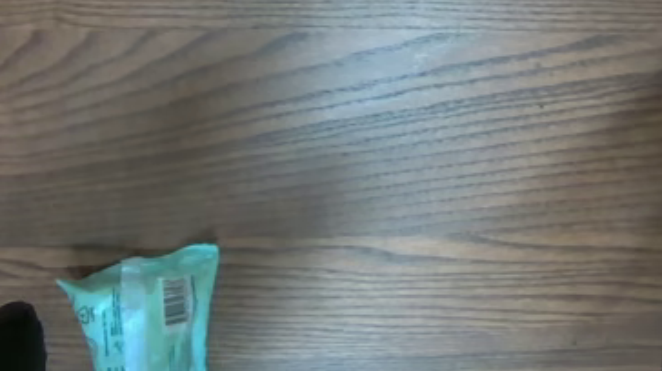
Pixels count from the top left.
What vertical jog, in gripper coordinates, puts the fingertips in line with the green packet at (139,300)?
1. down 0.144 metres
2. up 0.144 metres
1. down 0.144 metres

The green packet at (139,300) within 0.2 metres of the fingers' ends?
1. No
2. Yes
1. No

